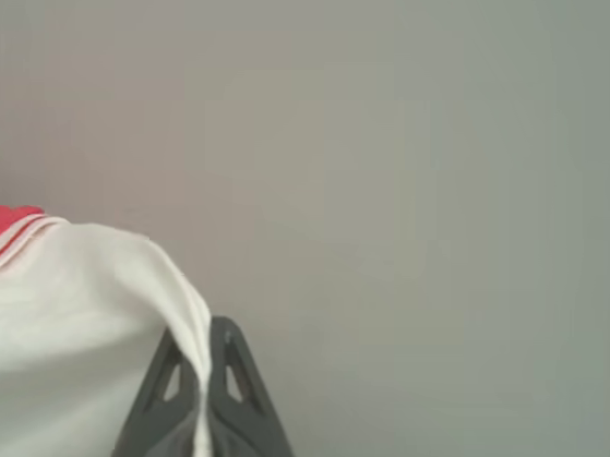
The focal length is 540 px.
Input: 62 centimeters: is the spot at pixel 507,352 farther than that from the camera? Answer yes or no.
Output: no
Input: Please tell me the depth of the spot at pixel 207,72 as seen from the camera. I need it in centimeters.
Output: 33.7 centimeters
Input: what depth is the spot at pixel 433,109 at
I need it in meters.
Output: 0.327 meters
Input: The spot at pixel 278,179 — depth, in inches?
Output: 14.2 inches
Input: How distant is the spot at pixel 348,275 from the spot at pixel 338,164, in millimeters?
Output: 81 millimeters
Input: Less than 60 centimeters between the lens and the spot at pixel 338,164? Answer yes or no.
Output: yes
